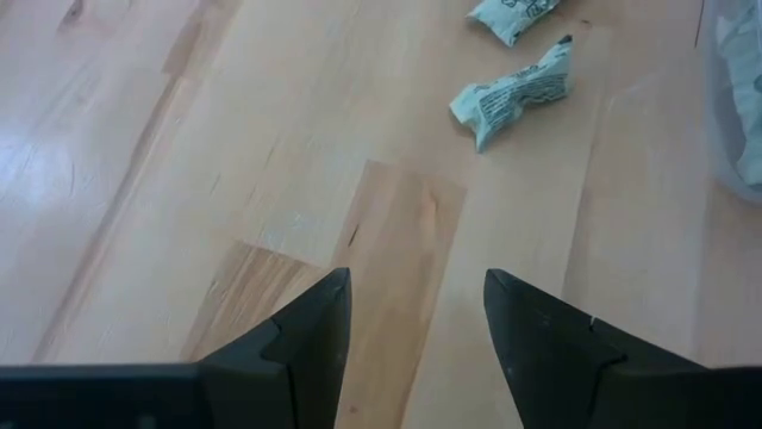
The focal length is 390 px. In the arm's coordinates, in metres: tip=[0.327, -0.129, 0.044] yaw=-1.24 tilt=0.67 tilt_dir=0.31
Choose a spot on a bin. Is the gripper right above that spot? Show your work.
Bin: at (737, 97)
Going straight down, the gripper lands at: (410, 300)
Error right in the picture ≈ 0.134 m
Error up in the picture ≈ 0.080 m
Picture right, in the arm's axes = (cos(yaw), sin(yaw)) = (cos(-1.24), sin(-1.24)) = (0.325, -0.946)
Picture up, in the arm's axes = (-sin(yaw), cos(yaw)) = (0.946, 0.325)
Move = error right × picture right + error up × picture up = 0.134 × (0.325, -0.946) + 0.080 × (0.946, 0.325) = (0.119, -0.101) m
New position = tip + move = (0.327, -0.129) + (0.119, -0.101) = (0.446, -0.230) m
Length of the move = √(0.119² + (-0.101)²) = 0.156 m
Lined up (within 0.02 m)? 0.156 ≥ 0.02, so no
